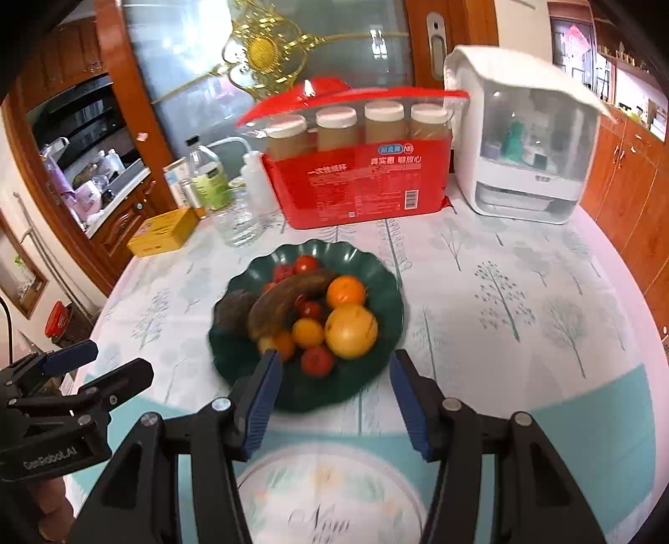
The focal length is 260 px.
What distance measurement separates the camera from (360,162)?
1.062 feet

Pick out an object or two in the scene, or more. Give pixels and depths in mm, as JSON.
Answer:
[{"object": "green plate", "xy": [389, 293], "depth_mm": 296}]

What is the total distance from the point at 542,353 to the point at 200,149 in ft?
2.194

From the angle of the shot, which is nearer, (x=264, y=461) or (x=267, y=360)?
(x=267, y=360)

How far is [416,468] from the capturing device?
188 millimetres

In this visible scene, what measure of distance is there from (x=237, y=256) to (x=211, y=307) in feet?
0.355

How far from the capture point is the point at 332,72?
1.247ft

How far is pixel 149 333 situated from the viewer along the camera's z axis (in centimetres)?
34.2

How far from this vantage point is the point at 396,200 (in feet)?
1.262

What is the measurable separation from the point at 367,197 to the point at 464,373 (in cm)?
28.5

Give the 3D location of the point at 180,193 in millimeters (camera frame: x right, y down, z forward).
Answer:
(-390, -236, 527)

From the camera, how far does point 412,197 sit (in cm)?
38.0

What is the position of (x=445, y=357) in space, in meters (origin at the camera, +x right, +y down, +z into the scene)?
(0.121, 0.076, 0.255)

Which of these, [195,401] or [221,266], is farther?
[221,266]

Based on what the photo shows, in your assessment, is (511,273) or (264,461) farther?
(511,273)

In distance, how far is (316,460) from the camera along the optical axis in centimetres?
20.8

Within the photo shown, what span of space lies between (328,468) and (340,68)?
25.12 inches

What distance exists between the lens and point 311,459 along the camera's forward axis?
0.210 metres
